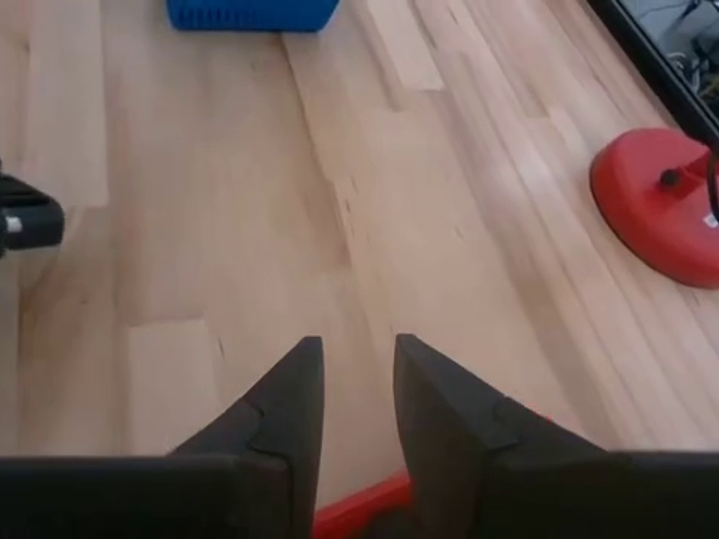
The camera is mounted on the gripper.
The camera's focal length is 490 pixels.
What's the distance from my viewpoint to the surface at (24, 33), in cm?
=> About 31.5 centimeters.
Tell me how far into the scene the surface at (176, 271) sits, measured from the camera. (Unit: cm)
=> Somewhere near 26.7 centimeters.
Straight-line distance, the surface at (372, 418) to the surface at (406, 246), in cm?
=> Estimated: 11.8 centimeters.
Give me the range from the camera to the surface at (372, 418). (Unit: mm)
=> Its depth is about 262 millimeters.
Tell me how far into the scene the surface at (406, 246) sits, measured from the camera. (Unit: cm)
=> Close to 32.7 centimeters.
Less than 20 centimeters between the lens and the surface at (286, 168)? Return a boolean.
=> false
